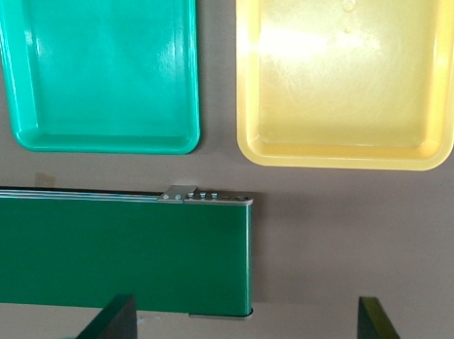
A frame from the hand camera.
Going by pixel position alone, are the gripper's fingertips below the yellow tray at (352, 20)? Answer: yes
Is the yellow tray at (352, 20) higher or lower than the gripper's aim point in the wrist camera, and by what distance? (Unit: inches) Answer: 8.0 inches up
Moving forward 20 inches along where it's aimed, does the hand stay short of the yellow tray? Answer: no
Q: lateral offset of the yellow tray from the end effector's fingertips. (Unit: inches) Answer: 4.2 inches to the right
